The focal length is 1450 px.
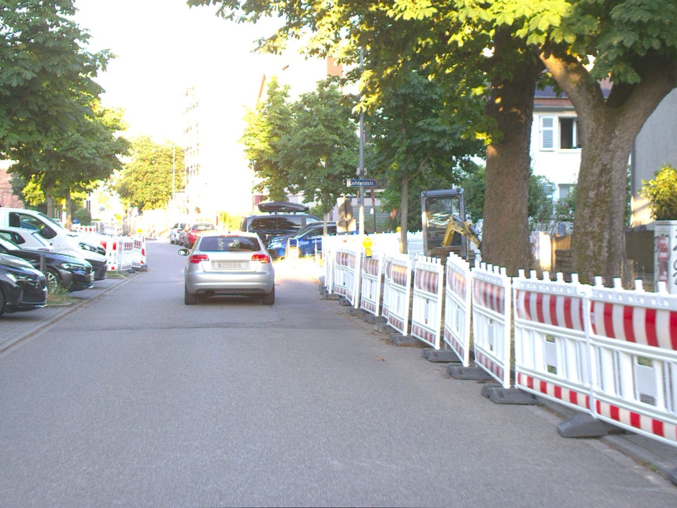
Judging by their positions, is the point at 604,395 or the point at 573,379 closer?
the point at 604,395

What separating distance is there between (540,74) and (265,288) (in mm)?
6429

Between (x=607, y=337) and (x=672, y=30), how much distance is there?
25.2 ft

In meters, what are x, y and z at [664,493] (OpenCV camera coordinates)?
(1.92, 1.40, 8.56)

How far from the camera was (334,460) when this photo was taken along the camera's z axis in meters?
9.33

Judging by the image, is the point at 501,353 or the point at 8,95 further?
the point at 8,95

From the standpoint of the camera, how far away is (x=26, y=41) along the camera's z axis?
90.4ft

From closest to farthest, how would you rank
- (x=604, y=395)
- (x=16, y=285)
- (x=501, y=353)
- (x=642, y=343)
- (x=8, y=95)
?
1. (x=642, y=343)
2. (x=604, y=395)
3. (x=501, y=353)
4. (x=16, y=285)
5. (x=8, y=95)

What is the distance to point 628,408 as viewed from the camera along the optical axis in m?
10.3

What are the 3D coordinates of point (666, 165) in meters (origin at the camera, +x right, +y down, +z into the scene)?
(8.89, -2.39, 39.50)

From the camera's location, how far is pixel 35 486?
8.50m

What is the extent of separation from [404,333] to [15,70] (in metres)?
10.8

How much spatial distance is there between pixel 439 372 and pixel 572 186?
4199cm

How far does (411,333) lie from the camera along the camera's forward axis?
62.6 feet

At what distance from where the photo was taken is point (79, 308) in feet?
84.9

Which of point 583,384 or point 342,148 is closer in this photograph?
point 583,384

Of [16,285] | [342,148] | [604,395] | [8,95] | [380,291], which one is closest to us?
[604,395]

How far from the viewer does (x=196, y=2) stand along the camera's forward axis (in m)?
21.0

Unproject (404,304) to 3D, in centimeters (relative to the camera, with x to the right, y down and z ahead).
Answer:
(95, 73, 2103)

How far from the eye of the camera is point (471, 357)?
51.6 ft

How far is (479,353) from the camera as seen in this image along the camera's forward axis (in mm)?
15019

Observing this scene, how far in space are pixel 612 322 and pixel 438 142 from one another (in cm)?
2917

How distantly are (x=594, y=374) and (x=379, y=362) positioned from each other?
5.22 meters
